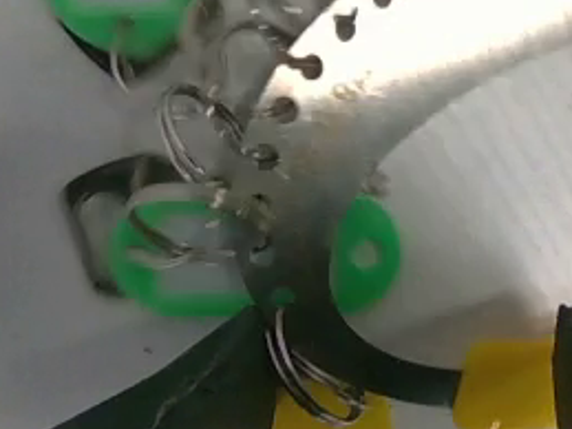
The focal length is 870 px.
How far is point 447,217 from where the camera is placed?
6.01 inches

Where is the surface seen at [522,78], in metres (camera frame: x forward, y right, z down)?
(0.150, 0.042, -0.024)

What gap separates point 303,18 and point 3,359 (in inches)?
2.98

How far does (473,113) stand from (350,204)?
0.028 m

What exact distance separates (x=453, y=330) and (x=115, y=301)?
0.195ft

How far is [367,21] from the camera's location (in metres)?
0.135

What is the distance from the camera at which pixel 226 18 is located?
14.4 cm

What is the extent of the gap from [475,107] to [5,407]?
9.5cm

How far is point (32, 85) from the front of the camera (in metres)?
0.146

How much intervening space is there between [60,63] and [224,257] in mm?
41

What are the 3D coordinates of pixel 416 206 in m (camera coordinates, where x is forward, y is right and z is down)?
(0.152, 0.023, -0.001)

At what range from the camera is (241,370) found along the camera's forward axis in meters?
0.119

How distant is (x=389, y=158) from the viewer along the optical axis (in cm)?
15.1

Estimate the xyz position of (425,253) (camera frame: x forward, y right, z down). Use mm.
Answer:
(154, 25, 7)

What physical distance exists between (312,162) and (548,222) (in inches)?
1.83

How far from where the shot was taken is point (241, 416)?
0.389 ft

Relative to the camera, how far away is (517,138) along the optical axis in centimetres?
15.1

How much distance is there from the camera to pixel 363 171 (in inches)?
5.63
